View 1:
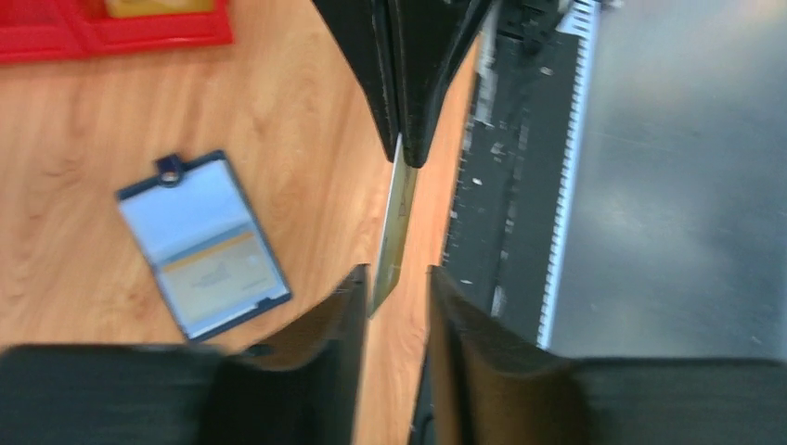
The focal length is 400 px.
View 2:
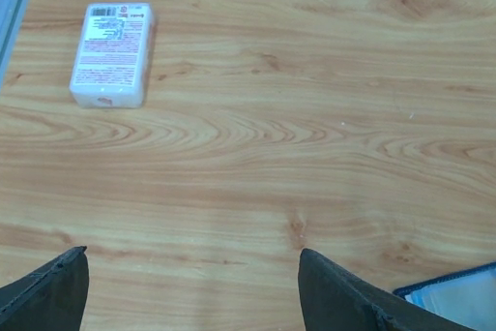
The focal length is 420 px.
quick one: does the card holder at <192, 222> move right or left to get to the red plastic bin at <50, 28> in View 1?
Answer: left
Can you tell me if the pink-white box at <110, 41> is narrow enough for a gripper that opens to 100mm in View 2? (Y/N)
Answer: Y
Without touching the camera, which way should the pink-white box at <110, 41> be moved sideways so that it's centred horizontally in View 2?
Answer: right
